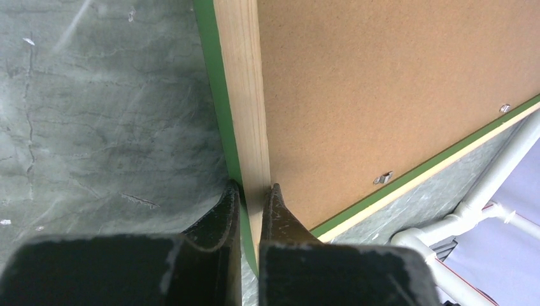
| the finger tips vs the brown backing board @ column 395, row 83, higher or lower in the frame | lower |
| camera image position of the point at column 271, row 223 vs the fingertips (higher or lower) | lower |
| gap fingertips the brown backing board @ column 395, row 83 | 0.11 meters |
